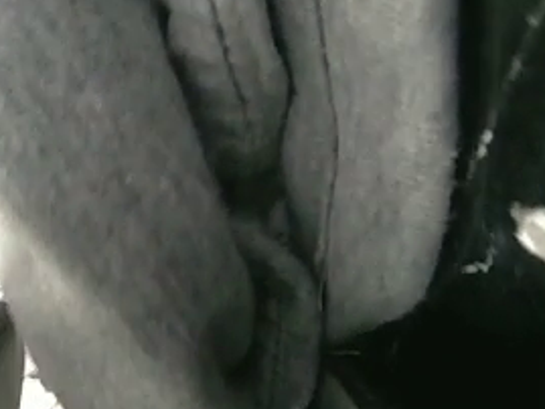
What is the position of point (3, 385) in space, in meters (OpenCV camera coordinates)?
(-0.044, 0.030, 0.126)

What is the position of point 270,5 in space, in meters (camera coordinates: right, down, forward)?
(0.000, -0.023, 0.093)

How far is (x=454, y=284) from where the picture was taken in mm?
95

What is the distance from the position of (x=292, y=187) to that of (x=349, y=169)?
1.1 centimetres

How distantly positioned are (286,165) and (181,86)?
1.8cm

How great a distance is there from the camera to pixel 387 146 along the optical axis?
0.088 metres

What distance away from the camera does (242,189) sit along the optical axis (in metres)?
0.105

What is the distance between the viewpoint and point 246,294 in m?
0.106

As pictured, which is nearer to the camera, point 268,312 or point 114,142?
point 114,142

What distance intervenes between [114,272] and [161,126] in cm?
1.8

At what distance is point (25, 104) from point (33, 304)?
0.101 ft

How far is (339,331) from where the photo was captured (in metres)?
0.113

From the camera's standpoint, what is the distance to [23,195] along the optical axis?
88 millimetres

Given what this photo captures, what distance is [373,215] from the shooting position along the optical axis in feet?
0.315

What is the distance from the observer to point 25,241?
9.2 centimetres

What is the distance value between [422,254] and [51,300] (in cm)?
4.6

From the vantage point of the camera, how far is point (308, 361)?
0.112m

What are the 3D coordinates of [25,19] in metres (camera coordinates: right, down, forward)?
(-0.026, -0.020, 0.081)

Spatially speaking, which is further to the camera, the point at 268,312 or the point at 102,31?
the point at 268,312
